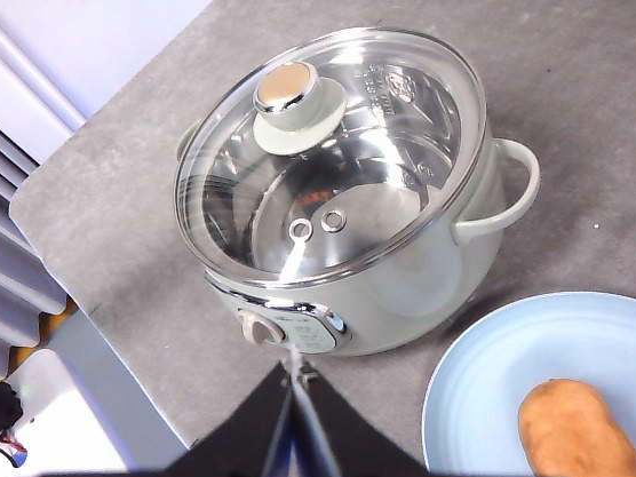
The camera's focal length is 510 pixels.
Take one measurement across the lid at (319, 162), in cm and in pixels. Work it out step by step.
Actual size: about 23.0 cm
Edge pixels: (181, 231), (478, 83)
Apparent size = sqrt((478 - 181)^2 + (231 - 83)^2) = 332 px
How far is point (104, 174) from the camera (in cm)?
70.5
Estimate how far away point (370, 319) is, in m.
0.352
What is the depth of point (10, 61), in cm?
120.8
